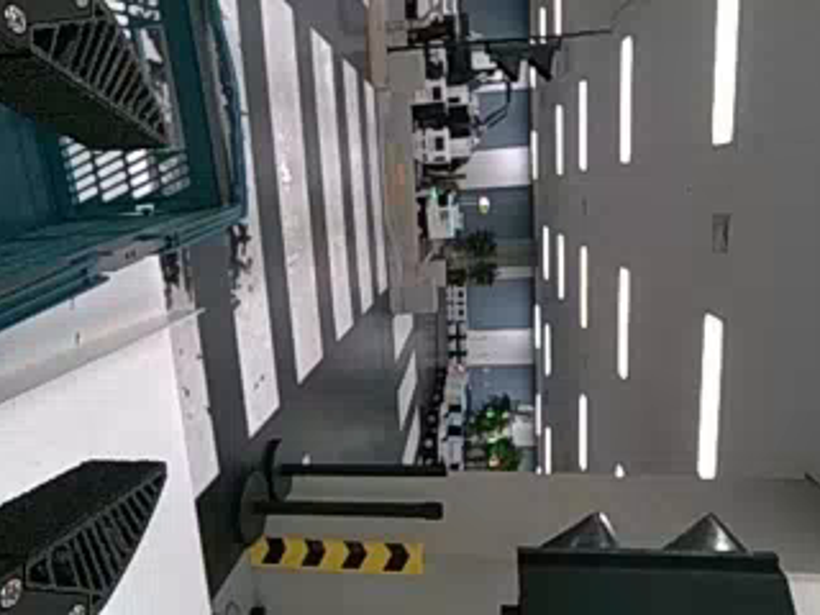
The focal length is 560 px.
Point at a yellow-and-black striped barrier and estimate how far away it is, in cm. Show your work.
Location: (285, 554)
Opposite edges: (252, 552), (421, 560)
Apparent size = √((421 - 252)² + (560 - 552)²) = 169 px
Physical size ≈ 76.7 cm
Depth = focal length · physical size / apparent size = 560 · 76.7 / 169 = 254.2 cm
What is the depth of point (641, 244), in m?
5.425
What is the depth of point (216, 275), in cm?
232.3
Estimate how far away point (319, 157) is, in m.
3.855
